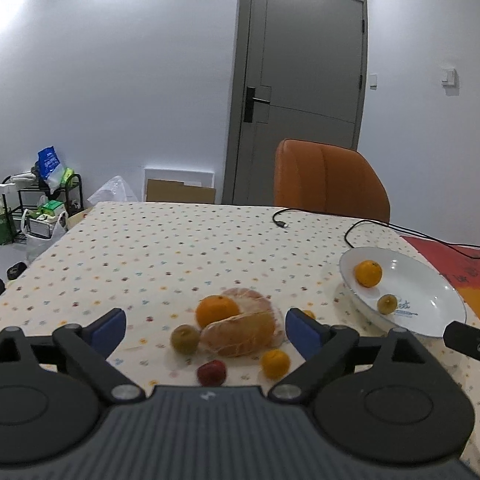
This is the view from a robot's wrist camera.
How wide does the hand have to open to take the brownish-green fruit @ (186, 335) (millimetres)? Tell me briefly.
The breadth of the brownish-green fruit @ (186, 335) is about 25 mm.
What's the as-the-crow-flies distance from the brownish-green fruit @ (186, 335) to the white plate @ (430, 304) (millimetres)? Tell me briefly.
Taking depth into account, the brownish-green fruit @ (186, 335) and the white plate @ (430, 304) are 354 mm apart.
